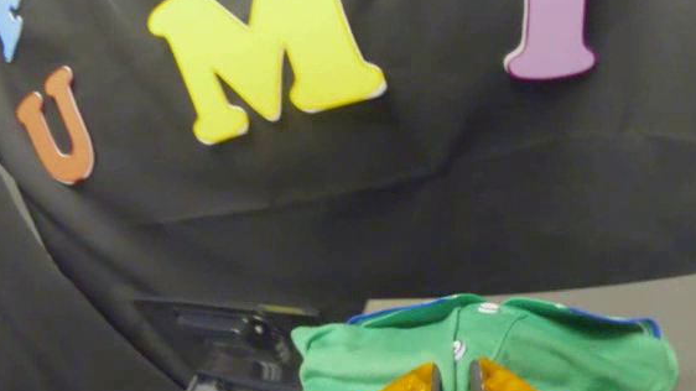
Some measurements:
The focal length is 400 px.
Input: From the camera's viewpoint, is the spot at (x=446, y=248) closer in than the spot at (x=675, y=0)? Write 1 for yes and 0 for no.
Output: 0
Input: what depth is the spot at (x=665, y=9) at
Output: 36 cm
Input: How far away does the spot at (x=243, y=342) sit from the point where this was shot?
Output: 47 cm
Input: Is the camera closer to the spot at (x=654, y=254) than to the spot at (x=682, y=129)? Write 1 for yes and 0 for no.
Output: 0
Input: how far is the spot at (x=682, y=129) from the spot at (x=654, y=254) in real life
Output: 29 cm
Input: Depth reading at the spot at (x=602, y=196)?
Output: 56 cm
